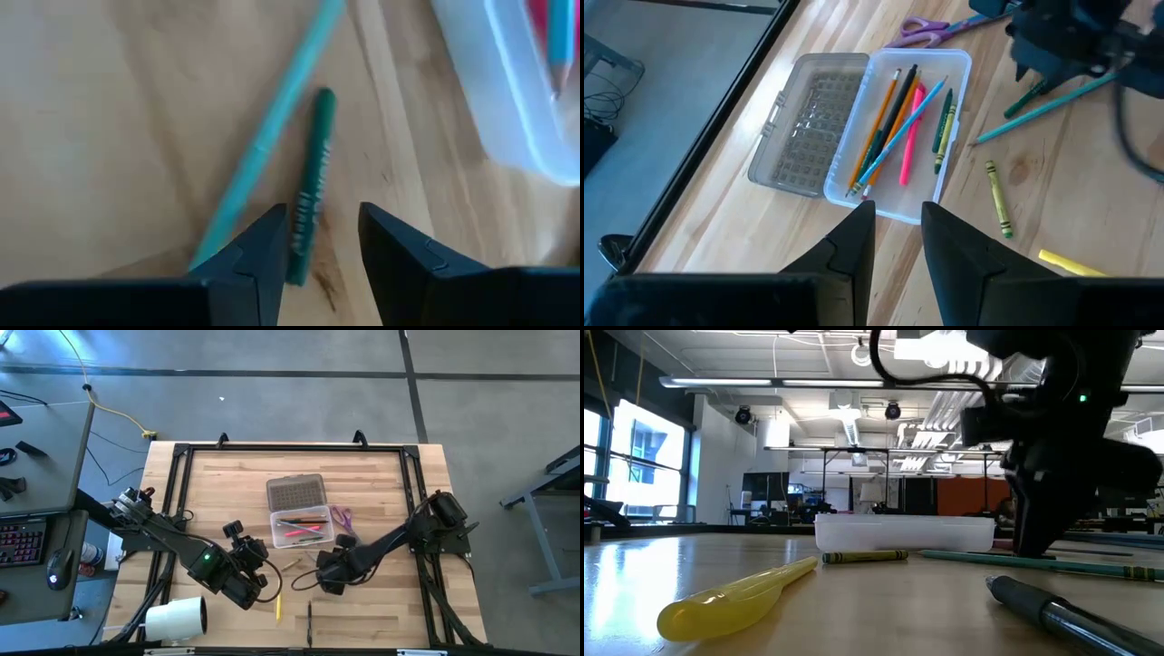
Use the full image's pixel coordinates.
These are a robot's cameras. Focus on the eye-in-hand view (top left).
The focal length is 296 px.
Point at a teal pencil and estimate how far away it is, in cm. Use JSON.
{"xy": [262, 136], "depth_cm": 10.8}
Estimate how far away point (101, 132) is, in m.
0.099
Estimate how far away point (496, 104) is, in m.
0.107
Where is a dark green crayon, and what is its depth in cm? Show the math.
Location: (311, 181)
Edges: (293, 285), (328, 88)
Span in pixels = √((328 - 293)² + (285 - 88)²) = 200 px
True span ≈ 7.5 cm
Depth = focal length × true span / span in pixels = 296 × 7.5 / 200 = 11.1 cm
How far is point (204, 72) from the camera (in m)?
0.104
